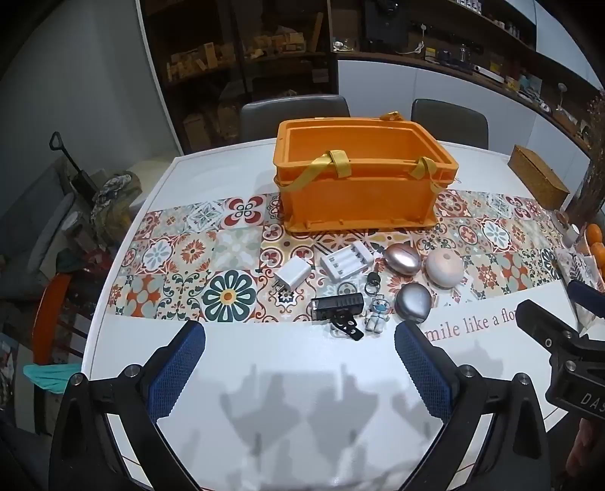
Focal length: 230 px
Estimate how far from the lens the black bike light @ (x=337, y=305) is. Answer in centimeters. 30.1 centimeters from the camera.
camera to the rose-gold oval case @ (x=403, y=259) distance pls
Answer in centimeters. Somewhere near 33.5 centimeters.
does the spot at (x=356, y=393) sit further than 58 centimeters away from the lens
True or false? False.
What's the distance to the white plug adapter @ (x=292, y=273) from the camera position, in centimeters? Depth: 34.3 centimeters.
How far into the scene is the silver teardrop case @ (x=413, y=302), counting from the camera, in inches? About 11.5 inches.
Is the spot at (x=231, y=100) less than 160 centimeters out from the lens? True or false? True.
